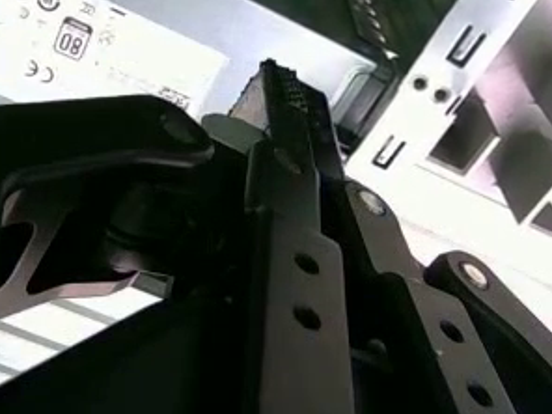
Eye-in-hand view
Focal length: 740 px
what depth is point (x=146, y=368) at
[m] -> 0.079 metres
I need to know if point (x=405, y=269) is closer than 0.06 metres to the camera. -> Nope
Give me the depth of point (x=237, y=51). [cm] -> 21.1 centimetres
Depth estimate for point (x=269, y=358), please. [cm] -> 7.4 centimetres
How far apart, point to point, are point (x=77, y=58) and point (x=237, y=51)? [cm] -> 4.7 centimetres
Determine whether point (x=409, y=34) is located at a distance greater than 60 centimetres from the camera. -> Nope
